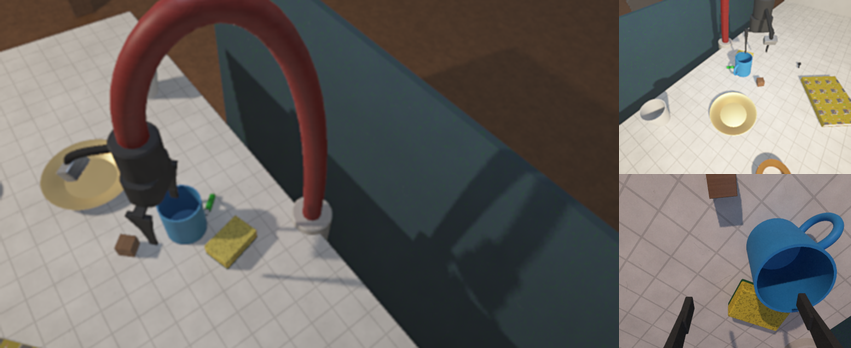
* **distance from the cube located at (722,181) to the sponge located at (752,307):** 19.4 cm
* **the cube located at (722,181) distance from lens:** 19.6 cm
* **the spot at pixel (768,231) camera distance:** 21.2 cm
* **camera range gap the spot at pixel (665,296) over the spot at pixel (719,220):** 6.0 cm
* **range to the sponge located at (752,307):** 28.6 cm
